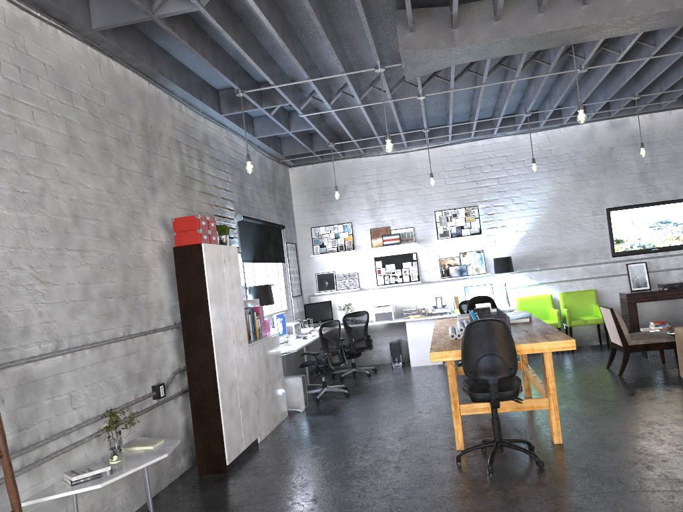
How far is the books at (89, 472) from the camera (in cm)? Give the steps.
Edges: (64, 480), (110, 465)
Physical span ≈ 30.4 cm
Apparent span = √((110 - 64)² + (480 - 465)²) = 48 px
Focal length ≈ 590 px
Distance from the camera = focal length · physical span / apparent span = 590 · 30.4 / 48 = 373.7 cm
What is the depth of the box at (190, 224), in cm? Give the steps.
Edges: (172, 224), (209, 222)
Physical span ≈ 33.5 cm
Apparent span = √((209 - 172)² + (224 - 222)²) = 37 px
Distance from the camera = focal length · physical span / apparent span = 590 · 33.5 / 37 = 534.2 cm
